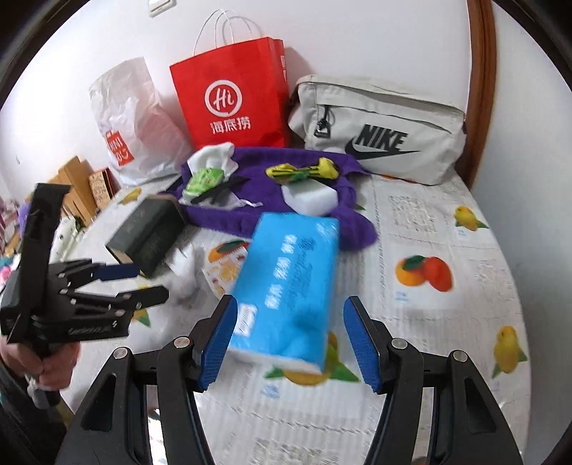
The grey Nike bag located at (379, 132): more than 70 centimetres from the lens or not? No
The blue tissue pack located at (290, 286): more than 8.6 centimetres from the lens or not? Yes
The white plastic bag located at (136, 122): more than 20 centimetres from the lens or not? Yes
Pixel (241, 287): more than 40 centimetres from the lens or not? No
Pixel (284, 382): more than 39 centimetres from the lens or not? No
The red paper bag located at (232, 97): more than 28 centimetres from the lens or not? Yes
